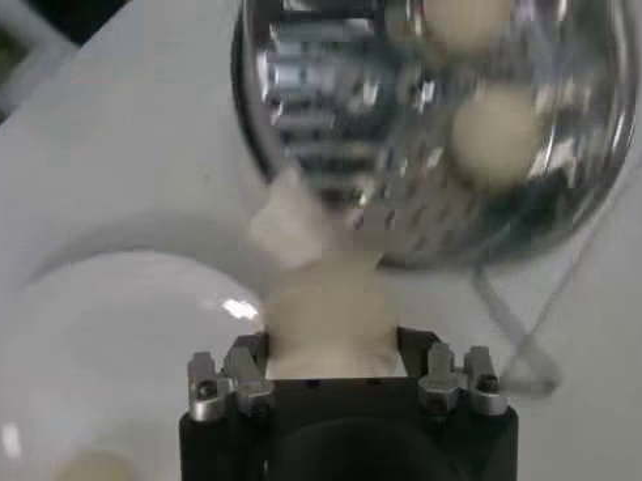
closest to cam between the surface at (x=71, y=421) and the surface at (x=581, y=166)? The surface at (x=581, y=166).
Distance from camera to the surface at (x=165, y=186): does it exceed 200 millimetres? Yes.
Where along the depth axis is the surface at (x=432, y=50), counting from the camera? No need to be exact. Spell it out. Three hundred sixty-one millimetres.
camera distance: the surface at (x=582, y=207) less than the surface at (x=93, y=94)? Yes.
